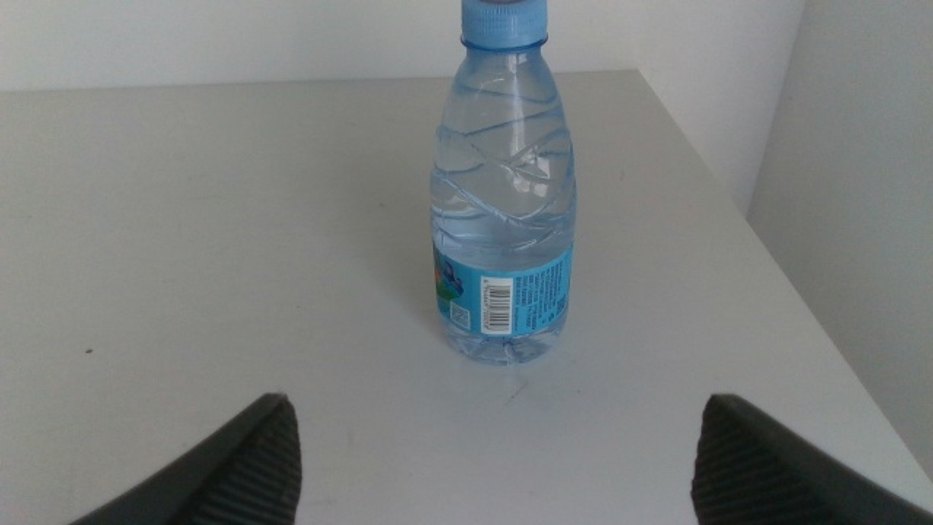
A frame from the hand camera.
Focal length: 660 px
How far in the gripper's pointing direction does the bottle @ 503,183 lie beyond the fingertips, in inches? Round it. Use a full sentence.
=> The fingertips would draw level with the bottle @ 503,183 after a forward move of 6in.
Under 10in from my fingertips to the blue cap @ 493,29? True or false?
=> true
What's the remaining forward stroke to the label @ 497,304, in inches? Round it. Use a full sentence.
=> The forward offset of the label @ 497,304 from the gripper's fingertips along the gripper's axis is 6in.
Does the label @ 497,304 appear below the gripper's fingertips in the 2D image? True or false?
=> False.
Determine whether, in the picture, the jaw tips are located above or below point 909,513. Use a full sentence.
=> In the picture, the jaw tips are above point 909,513.
